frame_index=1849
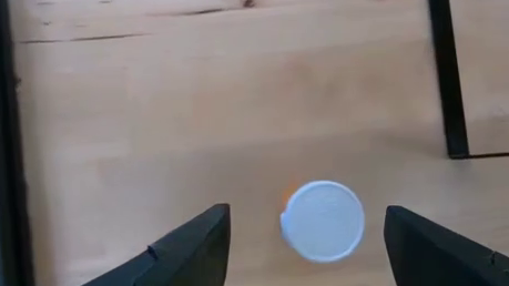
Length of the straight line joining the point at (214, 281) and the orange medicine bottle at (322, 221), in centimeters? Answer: 4.3
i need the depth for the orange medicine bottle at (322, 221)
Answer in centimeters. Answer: 11.4
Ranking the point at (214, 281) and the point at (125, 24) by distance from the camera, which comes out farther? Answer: point at (125, 24)
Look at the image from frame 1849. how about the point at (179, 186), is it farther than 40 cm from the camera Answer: No
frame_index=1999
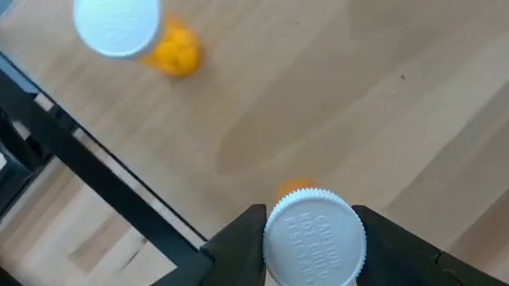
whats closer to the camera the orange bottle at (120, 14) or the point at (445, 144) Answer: orange bottle at (120, 14)
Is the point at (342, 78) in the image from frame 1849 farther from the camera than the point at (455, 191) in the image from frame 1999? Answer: No
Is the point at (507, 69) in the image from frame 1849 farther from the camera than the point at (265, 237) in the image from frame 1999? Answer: Yes
